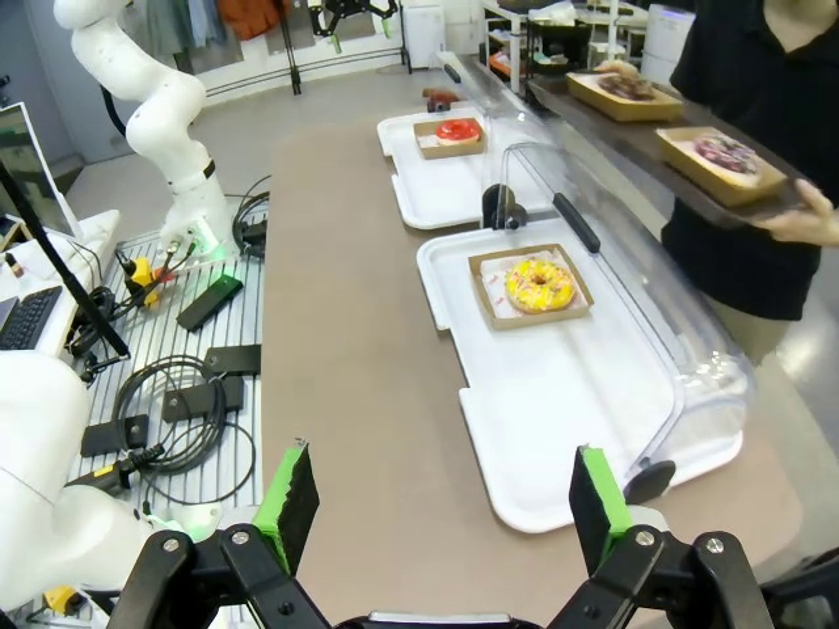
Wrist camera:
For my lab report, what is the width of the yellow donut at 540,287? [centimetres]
9.1
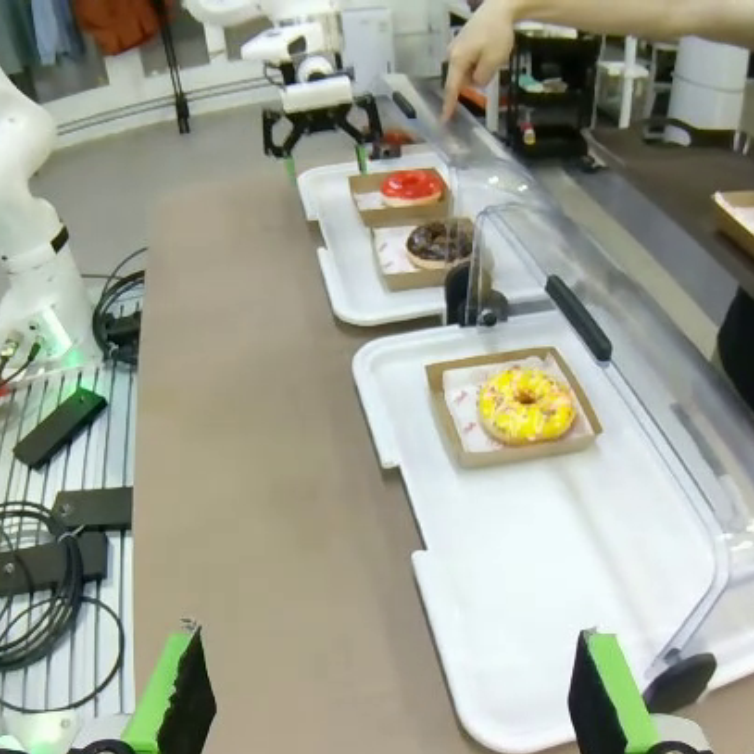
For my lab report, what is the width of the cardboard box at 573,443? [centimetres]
14.9
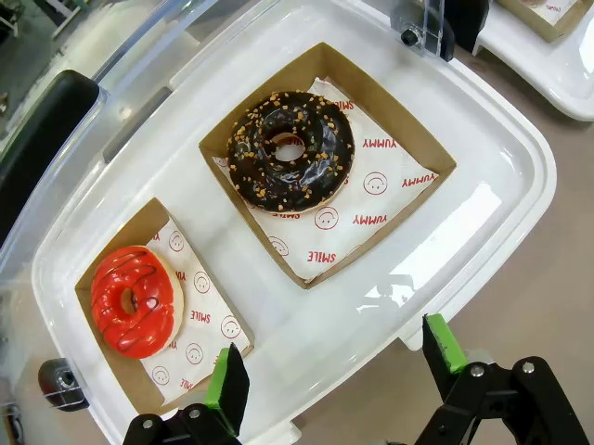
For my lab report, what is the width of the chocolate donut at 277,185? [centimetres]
8.7
